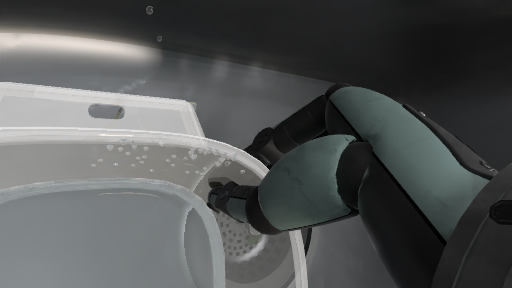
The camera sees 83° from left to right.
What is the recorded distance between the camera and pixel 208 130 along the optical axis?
196mm

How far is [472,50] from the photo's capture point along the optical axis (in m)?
0.223

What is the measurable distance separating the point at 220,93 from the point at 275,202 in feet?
0.419

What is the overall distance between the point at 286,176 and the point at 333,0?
119mm

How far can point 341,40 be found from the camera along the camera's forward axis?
0.676 ft

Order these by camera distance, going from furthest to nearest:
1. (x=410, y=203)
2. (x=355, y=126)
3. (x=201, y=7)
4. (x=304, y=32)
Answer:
(x=304, y=32) → (x=201, y=7) → (x=355, y=126) → (x=410, y=203)

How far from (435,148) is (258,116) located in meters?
0.160

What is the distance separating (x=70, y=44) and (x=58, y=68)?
0.014m

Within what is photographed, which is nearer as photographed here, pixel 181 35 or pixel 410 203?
pixel 410 203

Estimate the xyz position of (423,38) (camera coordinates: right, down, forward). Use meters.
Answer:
(0.120, -0.076, 0.209)

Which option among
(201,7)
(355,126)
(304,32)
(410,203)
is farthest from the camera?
(304,32)

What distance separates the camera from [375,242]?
0.065 metres

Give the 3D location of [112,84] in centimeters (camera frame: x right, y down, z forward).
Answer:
(-8.1, -3.4, 16.4)

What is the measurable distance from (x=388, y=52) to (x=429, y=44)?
2.8cm

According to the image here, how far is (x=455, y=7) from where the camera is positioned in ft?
0.569

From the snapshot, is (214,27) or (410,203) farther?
(214,27)

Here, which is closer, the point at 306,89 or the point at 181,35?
the point at 181,35

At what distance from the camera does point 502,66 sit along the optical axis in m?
0.234

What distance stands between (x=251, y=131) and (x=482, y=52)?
188 millimetres

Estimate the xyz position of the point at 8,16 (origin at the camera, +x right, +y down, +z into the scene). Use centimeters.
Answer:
(-11.3, -5.8, 13.3)

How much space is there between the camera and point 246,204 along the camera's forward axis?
0.346 ft

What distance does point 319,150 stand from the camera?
0.267 feet

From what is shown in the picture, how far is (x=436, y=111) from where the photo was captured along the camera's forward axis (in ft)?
0.973
